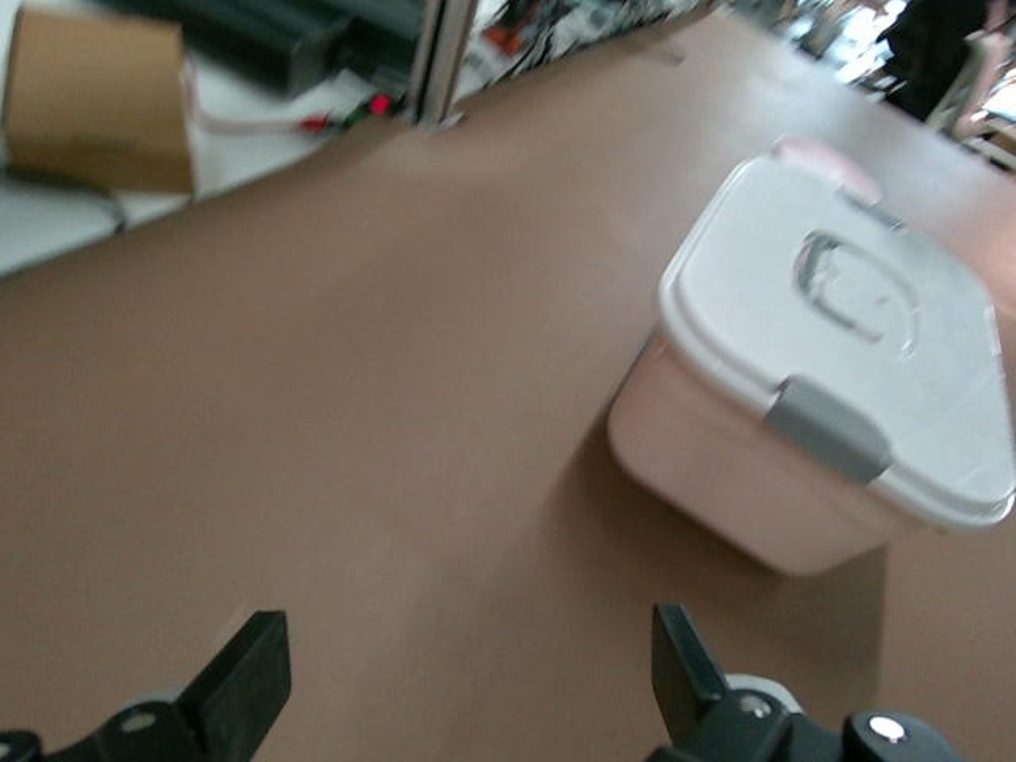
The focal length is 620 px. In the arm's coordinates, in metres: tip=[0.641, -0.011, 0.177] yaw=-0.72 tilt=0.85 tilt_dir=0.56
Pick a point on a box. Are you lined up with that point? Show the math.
Box: pixel (827, 429)
Spot straight below the gripper: (378, 756)
Offset right in the picture ≈ 0.193 m
Offset up in the picture ≈ 0.129 m
Picture right, in the arm's axes = (cos(yaw), sin(yaw)) = (cos(-0.72), sin(-0.72)) = (0.752, -0.659)
Picture up, in the arm's axes = (-sin(yaw), cos(yaw)) = (0.659, 0.752)
Move = offset right × picture right + offset up × picture up = 0.193 × (0.752, -0.659) + 0.129 × (0.659, 0.752) = (0.230, -0.030) m
New position = tip + move = (0.641, -0.011) + (0.230, -0.030) = (0.871, -0.041) m
Length of the move = √(0.230² + (-0.030)²) = 0.232 m
Lined up (within 0.02 m)? 0.232 ≥ 0.02, so no
